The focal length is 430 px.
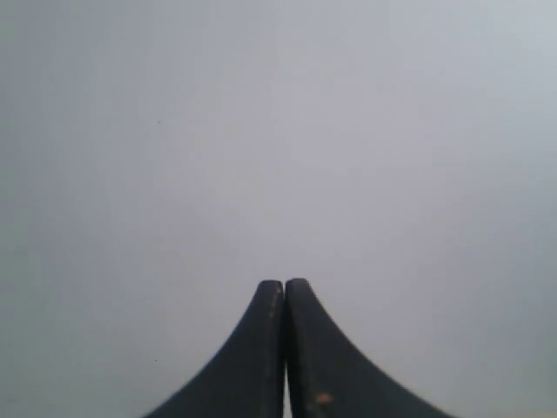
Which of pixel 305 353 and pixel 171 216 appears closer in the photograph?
pixel 305 353

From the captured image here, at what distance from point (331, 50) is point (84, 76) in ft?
1.054

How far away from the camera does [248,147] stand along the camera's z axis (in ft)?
1.916

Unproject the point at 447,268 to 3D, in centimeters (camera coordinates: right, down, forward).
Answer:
(24.4, 11.1, 61.6)

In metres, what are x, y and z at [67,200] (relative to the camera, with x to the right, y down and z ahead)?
(-0.294, 0.014, 0.608)

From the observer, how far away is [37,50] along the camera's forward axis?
0.558 metres

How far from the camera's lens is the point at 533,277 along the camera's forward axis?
0.615 m

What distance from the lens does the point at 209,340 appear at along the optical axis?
25.64 inches

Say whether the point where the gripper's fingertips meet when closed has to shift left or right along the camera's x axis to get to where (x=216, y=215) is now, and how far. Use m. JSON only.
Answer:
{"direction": "left", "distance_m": 0.087}

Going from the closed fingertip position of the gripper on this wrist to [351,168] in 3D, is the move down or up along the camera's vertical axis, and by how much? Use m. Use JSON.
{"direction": "up", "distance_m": 0.065}

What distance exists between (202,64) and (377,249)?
13.74 inches

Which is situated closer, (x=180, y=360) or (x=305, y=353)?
(x=305, y=353)

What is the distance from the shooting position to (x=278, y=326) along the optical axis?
0.306 ft

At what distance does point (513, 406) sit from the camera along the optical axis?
657 mm

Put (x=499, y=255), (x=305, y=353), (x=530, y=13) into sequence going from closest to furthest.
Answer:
1. (x=305, y=353)
2. (x=530, y=13)
3. (x=499, y=255)

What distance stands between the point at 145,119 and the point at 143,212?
5.12 inches

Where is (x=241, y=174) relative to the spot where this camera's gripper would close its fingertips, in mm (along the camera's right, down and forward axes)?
(-51, -57, 474)

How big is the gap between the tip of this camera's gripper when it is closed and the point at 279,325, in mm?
26

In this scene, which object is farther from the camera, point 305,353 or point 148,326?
point 148,326

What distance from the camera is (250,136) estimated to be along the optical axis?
1.903 feet

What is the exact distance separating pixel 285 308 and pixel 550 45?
597 mm

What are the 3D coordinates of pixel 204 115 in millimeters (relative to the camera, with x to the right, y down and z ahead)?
(-97, -101, 574)

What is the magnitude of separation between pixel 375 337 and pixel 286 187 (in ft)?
0.858

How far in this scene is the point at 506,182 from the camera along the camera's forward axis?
0.587m

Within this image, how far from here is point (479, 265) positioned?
614mm

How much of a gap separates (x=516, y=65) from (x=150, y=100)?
1.552 ft

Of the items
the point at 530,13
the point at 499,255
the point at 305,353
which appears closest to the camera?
the point at 305,353
